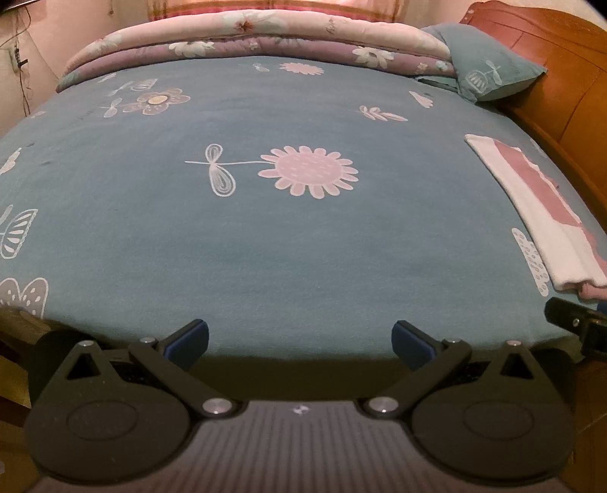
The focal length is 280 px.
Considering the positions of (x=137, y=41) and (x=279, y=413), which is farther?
(x=137, y=41)

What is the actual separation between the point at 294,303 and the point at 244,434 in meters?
0.20

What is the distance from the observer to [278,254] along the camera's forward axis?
11.17 inches

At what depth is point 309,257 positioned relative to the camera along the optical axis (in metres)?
0.28

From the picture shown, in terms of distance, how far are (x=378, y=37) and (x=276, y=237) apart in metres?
1.02

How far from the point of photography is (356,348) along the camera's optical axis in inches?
8.96

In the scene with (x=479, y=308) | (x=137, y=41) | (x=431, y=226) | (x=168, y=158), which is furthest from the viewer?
(x=137, y=41)

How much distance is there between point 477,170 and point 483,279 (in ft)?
0.99

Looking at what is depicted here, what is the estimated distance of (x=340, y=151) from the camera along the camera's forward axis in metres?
0.43

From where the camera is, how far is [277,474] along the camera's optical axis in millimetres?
41

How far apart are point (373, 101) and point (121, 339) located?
27.85 inches

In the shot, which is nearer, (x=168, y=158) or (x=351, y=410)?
(x=351, y=410)

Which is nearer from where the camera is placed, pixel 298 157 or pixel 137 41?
pixel 298 157

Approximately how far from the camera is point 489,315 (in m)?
0.26

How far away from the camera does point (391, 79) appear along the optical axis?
81.7cm

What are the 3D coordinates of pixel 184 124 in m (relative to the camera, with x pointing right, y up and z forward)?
(-0.220, 0.253, 0.467)

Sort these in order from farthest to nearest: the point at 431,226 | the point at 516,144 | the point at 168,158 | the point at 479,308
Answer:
the point at 516,144, the point at 168,158, the point at 431,226, the point at 479,308

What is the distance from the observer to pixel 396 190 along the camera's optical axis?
0.38 m

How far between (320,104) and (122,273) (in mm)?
522

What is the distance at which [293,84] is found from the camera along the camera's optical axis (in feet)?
2.11

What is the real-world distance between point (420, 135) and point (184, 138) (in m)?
0.46

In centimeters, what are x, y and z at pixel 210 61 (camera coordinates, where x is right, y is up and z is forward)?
(-32.1, 70.5, 80.8)

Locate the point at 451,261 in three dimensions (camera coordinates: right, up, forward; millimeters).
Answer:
(178, -6, 300)
